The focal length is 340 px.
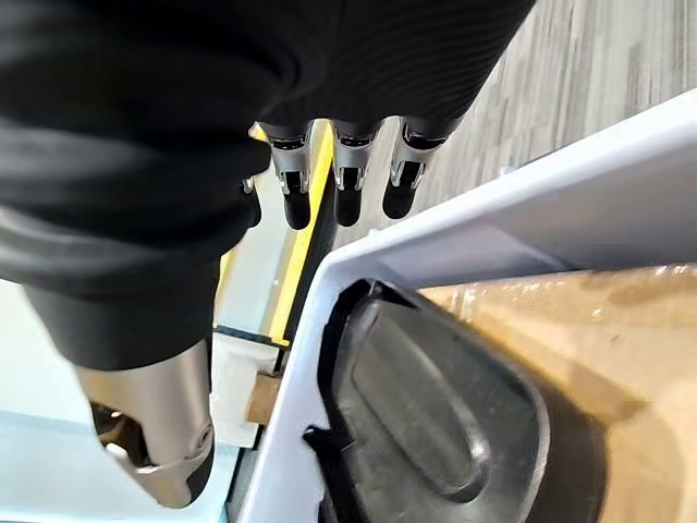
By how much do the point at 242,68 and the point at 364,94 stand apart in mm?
34

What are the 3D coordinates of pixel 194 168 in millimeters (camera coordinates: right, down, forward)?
(-21, -17, 53)

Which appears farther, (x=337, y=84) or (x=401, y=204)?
(x=401, y=204)

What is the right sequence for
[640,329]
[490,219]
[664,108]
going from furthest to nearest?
[490,219]
[640,329]
[664,108]

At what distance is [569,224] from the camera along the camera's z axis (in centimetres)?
15.7

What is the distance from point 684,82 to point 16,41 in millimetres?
696

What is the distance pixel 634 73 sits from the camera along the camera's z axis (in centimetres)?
51.9

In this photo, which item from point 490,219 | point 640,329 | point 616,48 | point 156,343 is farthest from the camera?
point 616,48

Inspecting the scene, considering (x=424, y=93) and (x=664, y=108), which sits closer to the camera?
(x=424, y=93)

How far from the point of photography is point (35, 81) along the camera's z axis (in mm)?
41

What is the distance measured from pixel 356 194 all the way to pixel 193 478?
0.446 feet

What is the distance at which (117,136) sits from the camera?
4.7 cm

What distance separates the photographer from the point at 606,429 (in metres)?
0.143

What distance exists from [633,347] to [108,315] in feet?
0.606

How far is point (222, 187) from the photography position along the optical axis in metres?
0.060

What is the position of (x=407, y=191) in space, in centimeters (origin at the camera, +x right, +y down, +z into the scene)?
(3.5, -4.0, 15.8)

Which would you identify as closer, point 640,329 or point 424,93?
point 424,93

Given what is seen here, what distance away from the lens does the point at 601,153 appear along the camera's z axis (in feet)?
0.400

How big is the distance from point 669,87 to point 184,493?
0.710m

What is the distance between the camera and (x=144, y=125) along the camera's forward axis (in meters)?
0.047

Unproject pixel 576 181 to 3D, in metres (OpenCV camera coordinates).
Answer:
(0.095, -0.037, 0.133)

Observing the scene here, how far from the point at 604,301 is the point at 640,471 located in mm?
69

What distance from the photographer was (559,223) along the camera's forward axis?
0.161 m
